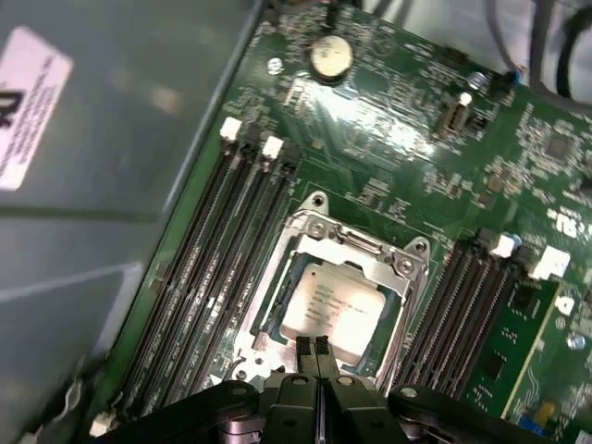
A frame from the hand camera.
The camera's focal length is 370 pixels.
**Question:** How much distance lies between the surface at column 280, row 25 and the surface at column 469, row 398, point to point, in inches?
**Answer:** 8.1 inches

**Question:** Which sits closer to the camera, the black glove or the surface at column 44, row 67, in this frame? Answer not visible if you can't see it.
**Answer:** not visible

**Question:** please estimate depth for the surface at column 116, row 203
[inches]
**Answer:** 5.0 inches

